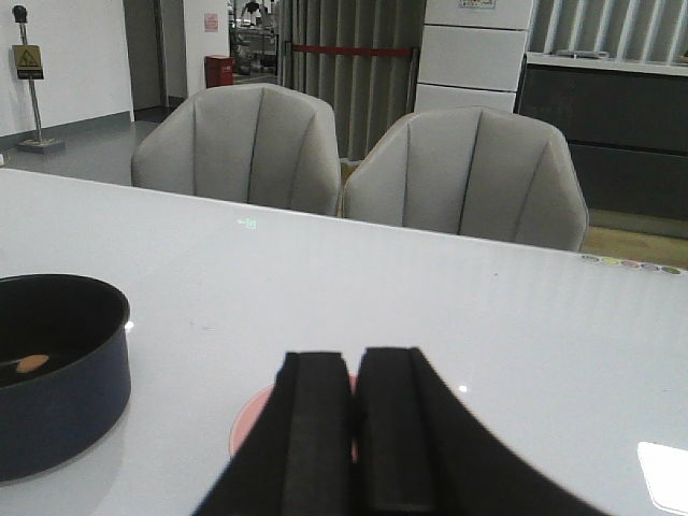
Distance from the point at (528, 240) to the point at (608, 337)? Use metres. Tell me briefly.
Roughly 0.470 meters in a straight line.
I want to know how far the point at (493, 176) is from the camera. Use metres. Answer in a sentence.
I'd estimate 1.122 meters.
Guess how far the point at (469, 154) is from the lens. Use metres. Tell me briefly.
1.155 meters.
